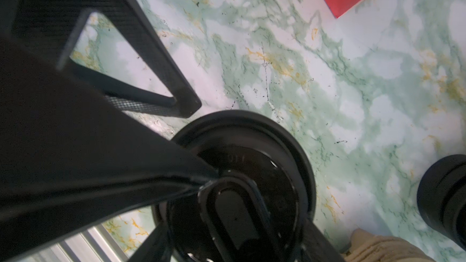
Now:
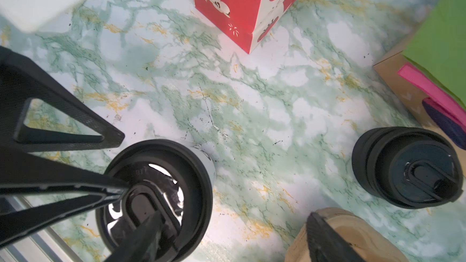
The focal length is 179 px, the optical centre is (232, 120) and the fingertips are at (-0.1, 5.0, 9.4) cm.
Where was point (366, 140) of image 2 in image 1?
[452, 168]
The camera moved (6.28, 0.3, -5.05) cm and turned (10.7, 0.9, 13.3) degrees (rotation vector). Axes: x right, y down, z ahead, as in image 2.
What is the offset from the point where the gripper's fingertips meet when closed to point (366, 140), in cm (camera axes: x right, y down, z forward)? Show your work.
In image 1: (452, 168)
Lens distortion: small
With the camera's turn undone = (452, 168) rotated by (-10.7, -0.9, -13.3) degrees = (463, 150)
Shift in x = 463 - 366 = 97 px
Pixels from centre = 463 - 232 = 231 px
Depth = (focal length × move right - pixels from centre × move ahead) / shift = (179 × 6.28 - 231 × (-5.05)) / 97 = (1124.12 - (-1166.55)) / 97 = 2290.67 / 97 = 23.6 cm
Right of the camera ≈ 17.6 cm
Down from the camera ≈ 2.5 cm
From the fingertips = (right, down, depth) - fingertips = (17.6, 2.5, 23.6) - (-0.1, 5.0, 9.4) = (17.7, -2.5, 14.2) cm
Is that point where the fingertips would close? no
